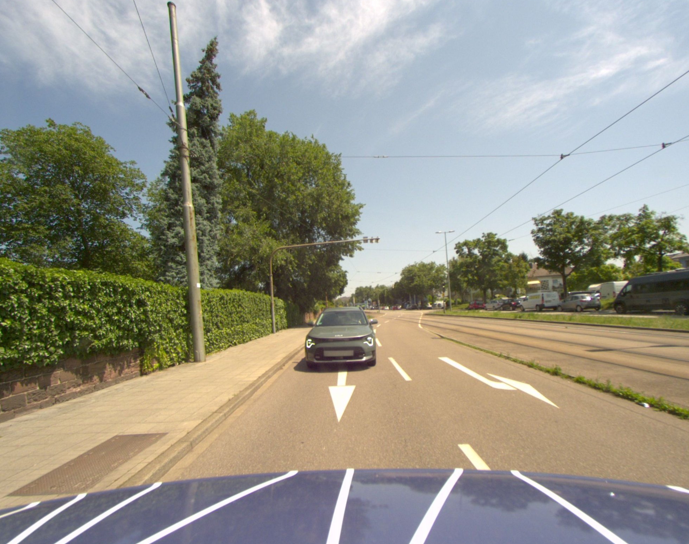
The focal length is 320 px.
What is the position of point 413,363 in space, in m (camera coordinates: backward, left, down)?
(-9.72, -2.16, 2.87)

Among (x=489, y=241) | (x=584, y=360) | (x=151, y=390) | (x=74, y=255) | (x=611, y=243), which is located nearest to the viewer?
(x=151, y=390)

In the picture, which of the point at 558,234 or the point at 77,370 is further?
the point at 558,234

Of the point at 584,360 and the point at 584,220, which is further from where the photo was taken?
the point at 584,220

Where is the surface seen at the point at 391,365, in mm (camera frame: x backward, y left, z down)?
(-9464, -1433, 2864)

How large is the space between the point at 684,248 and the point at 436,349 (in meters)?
22.8

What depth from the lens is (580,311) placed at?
26.3 meters

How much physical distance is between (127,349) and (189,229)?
3988mm

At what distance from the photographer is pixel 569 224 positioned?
3198 centimetres

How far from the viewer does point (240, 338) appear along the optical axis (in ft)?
46.2

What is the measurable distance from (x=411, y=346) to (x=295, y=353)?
18.0ft

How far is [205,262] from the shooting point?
48.8 feet

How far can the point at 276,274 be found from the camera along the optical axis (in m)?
26.3

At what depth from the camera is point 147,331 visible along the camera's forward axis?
25.1 ft

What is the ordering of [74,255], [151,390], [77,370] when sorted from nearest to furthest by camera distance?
1. [77,370]
2. [151,390]
3. [74,255]

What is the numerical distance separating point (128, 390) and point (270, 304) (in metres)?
12.8

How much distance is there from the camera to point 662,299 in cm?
1877

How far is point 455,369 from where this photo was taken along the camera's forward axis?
8443 mm

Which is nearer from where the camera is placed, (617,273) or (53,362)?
(53,362)

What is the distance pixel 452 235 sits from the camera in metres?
40.3

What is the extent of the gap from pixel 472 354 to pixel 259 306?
11099 mm

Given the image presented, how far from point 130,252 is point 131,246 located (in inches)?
68.4

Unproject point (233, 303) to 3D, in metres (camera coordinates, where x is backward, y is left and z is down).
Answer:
(-13.52, 4.62, 1.39)
